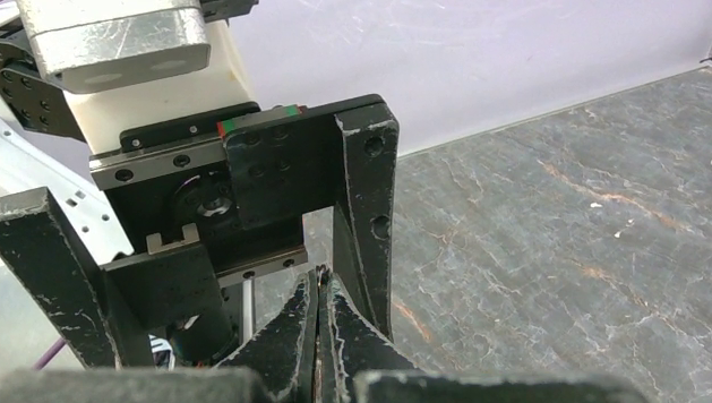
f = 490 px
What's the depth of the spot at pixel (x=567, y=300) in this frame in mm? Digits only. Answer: 449
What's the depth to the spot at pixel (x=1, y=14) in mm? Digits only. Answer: 270
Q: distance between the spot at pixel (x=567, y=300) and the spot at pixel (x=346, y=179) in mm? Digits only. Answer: 350
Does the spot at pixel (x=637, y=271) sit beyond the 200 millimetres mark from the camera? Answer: yes
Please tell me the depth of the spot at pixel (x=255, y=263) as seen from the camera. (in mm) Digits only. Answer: 227
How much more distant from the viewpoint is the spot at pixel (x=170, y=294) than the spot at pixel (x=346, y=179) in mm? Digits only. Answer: 27
